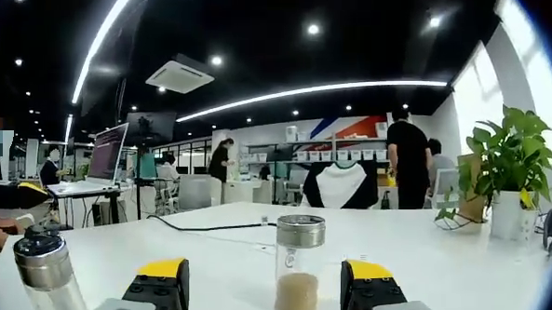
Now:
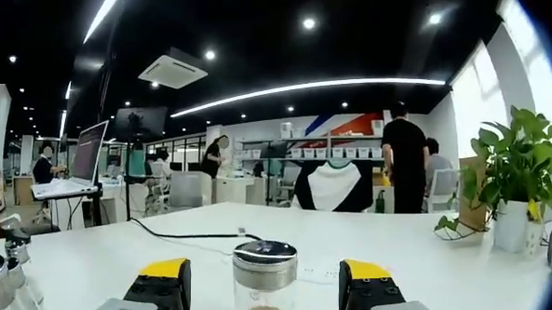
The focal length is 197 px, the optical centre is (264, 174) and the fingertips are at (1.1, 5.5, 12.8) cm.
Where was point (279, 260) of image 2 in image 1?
[312, 225]
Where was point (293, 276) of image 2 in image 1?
[322, 239]
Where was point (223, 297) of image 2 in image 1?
[252, 276]
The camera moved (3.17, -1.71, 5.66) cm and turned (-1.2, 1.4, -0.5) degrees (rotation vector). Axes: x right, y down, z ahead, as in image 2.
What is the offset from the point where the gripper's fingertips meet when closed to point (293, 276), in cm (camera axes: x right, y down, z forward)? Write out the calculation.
Match in image 1: (322, 239)
Lens distortion: too large to triangulate
Depth by eye ≈ 14.1 cm
Right of the camera ≈ 2.3 cm
Down from the camera ≈ 8.1 cm
From the fingertips = (right, down, depth) - fingertips = (2.3, 8.1, 14.1) - (1.1, 5.5, 12.8) = (1.2, 2.6, 1.3) cm
Between the fingers? no
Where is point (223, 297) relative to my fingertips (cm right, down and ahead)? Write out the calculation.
Match in image 1: (252, 276)
Lens distortion: too large to triangulate
Depth by eye ≈ 24.7 cm
Right of the camera ≈ -6.1 cm
Down from the camera ≈ 18.4 cm
From the fingertips = (right, down, depth) - fingertips = (-6.1, 18.4, 24.7) - (1.1, 5.5, 12.8) = (-7.2, 12.9, 11.9) cm
Between the fingers? no
